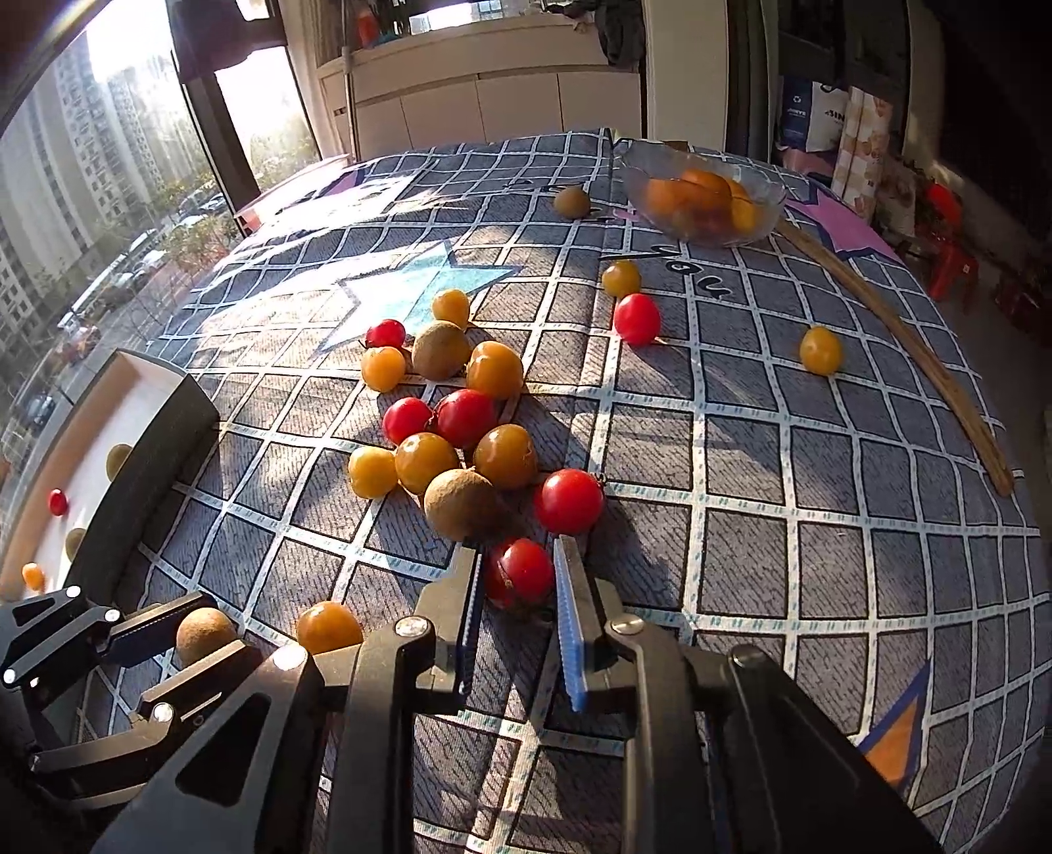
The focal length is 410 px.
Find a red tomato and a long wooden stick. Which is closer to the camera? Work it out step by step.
Red tomato: at (567, 502), depth ≈ 12.3 cm
Long wooden stick: at (820, 250), depth ≈ 22.1 cm
Depths: 12.3 < 22.1
Closer: red tomato
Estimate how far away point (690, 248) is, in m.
0.23
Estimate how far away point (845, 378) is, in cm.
15.6
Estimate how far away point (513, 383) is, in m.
0.16
